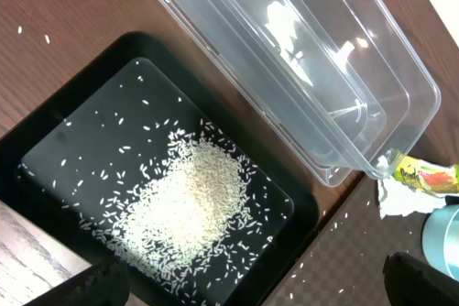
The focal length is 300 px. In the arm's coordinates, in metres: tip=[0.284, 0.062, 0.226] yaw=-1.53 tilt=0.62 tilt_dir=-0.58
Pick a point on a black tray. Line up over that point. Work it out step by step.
Black tray: pixel (43, 141)
Spot straight below the gripper: (167, 203)
Error right in the image ≈ -0.112 m
Error up in the image ≈ 0.060 m
Image right, in the arm's axes = (cos(yaw), sin(yaw)) = (cos(-1.53), sin(-1.53)) = (0.041, -0.999)
Image up, in the arm's axes = (-sin(yaw), cos(yaw)) = (0.999, 0.041)
Move = error right × image right + error up × image up = -0.112 × (0.041, -0.999) + 0.060 × (0.999, 0.041) = (0.055, 0.114) m
Goal = tip + move = (0.284, 0.062) + (0.055, 0.114) = (0.339, 0.176) m
Length of the move = √(0.055² + 0.114²) = 0.127 m
Lined up before the move (within 0.02 m)? 0.127 ≥ 0.02, so no
